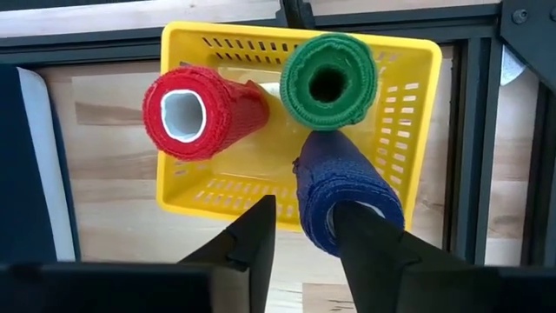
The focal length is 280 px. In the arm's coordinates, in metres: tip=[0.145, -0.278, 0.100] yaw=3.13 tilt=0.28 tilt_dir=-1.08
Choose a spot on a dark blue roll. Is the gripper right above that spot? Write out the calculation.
Dark blue roll: at (336, 174)
Where the gripper would land: (305, 205)
Gap right in the image ≈ 0.012 m
Gap up in the image ≈ 0.013 m
Image right, in the arm's axes = (cos(yaw), sin(yaw)) = (cos(3.13), sin(3.13)) = (-1.000, 0.012)
Image up, in the arm's axes = (-sin(yaw), cos(yaw)) = (-0.012, -1.000)
Move = gap right × image right + gap up × image up = 0.012 × (-1.000, 0.012) + 0.013 × (-0.012, -1.000) = (-0.012, -0.013) m
New position = tip + move = (0.145, -0.278) + (-0.012, -0.013) = (0.133, -0.291) m
Length of the move = √((-0.012)² + (-0.013)²) = 0.018 m
Lined up (within 0.02 m)? 0.018 < 0.02, so yes
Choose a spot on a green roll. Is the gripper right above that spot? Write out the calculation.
Green roll: at (334, 104)
Where the gripper would land: (305, 205)
Gap right in the image ≈ 0.012 m
Gap up in the image ≈ 0.039 m
Image right, in the arm's axes = (cos(yaw), sin(yaw)) = (cos(3.13), sin(3.13)) = (-1.000, 0.012)
Image up, in the arm's axes = (-sin(yaw), cos(yaw)) = (-0.012, -1.000)
Move = gap right × image right + gap up × image up = 0.012 × (-1.000, 0.012) + 0.039 × (-0.012, -1.000) = (-0.012, -0.039) m
New position = tip + move = (0.145, -0.278) + (-0.012, -0.039) = (0.133, -0.317) m
Length of the move = √((-0.012)² + (-0.039)²) = 0.041 m
Lined up (within 0.02 m)? 0.041 ≥ 0.02, so no
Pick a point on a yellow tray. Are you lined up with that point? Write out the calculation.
Yellow tray: at (213, 188)
Where the gripper would land: (305, 205)
Gap right in the image ≈ -0.070 m
Gap up in the image ≈ -0.015 m, after correcting for the viewing angle (in raw pixels, the point is above the landing spot)
Image right, in the arm's axes = (cos(yaw), sin(yaw)) = (cos(3.13), sin(3.13)) = (-1.000, 0.012)
Image up, in the arm's axes = (-sin(yaw), cos(yaw)) = (-0.012, -1.000)
Move = gap right × image right + gap up × image up = -0.070 × (-1.000, 0.012) + (-0.015) × (-0.012, -1.000) = (0.070, 0.014) m
New position = tip + move = (0.145, -0.278) + (0.070, 0.014) = (0.215, -0.264) m
Length of the move = √(0.070² + 0.014²) = 0.071 m
Lined up (within 0.02 m)? 0.071 ≥ 0.02, so no
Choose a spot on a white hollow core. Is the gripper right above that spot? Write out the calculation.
White hollow core: at (184, 109)
Where the gripper would land: (305, 205)
Gap right in the image ≈ -0.052 m
Gap up in the image ≈ 0.037 m
Image right, in the arm's axes = (cos(yaw), sin(yaw)) = (cos(3.13), sin(3.13)) = (-1.000, 0.012)
Image up, in the arm's axes = (-sin(yaw), cos(yaw)) = (-0.012, -1.000)
Move = gap right × image right + gap up × image up = -0.052 × (-1.000, 0.012) + 0.037 × (-0.012, -1.000) = (0.052, -0.038) m
New position = tip + move = (0.145, -0.278) + (0.052, -0.038) = (0.197, -0.316) m
Length of the move = √(0.052² + (-0.038)²) = 0.064 m
Lined up (within 0.02 m)? 0.064 ≥ 0.02, so no
